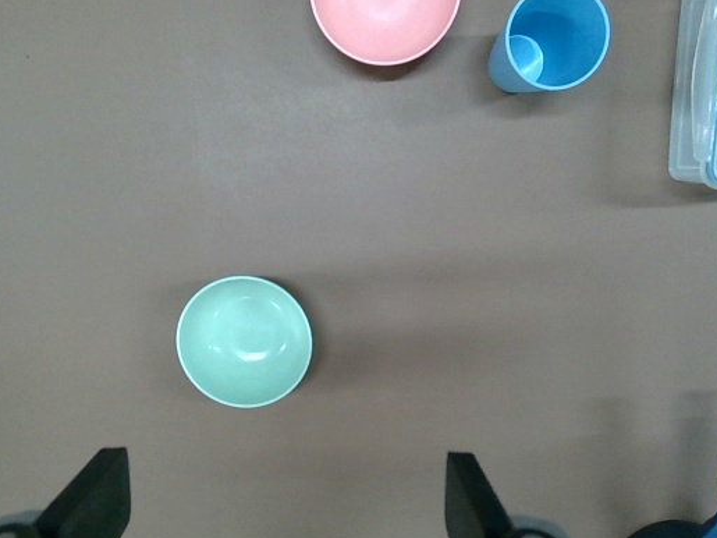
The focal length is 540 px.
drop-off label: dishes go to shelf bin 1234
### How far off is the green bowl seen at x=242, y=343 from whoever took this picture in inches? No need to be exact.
23 in.

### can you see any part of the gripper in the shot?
yes, its dark fingers show at the bottom edge.

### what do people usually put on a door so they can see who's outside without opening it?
a peephole

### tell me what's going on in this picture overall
it's a view looking down at a plain grayish-brown surface with a mint green bowl, a pink bowl, a blue cup and a clear plastic container on it. the pink bowl, cup and container are near the top, with the bowl and container partly cut off. dark gripper fingers poke in from the bottom.

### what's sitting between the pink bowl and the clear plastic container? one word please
cup

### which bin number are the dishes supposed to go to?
the dishes go to bin 1234.

